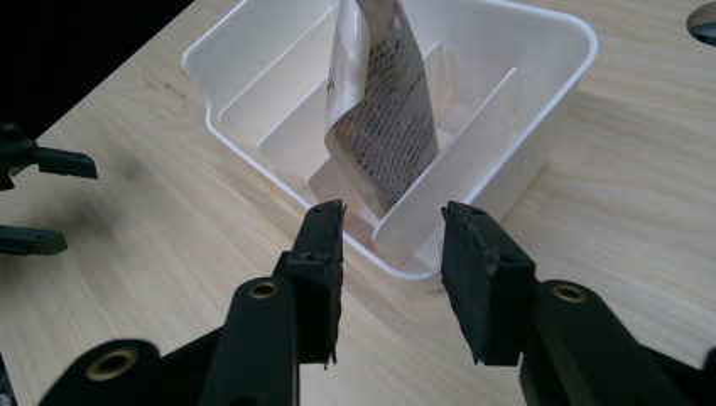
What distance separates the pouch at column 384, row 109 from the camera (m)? 0.161 m.
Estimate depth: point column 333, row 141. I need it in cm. 13.3 cm.
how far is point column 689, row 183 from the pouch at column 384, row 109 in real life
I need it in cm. 18.4 cm.
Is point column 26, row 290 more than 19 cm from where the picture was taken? Yes.
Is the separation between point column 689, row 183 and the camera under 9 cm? No.
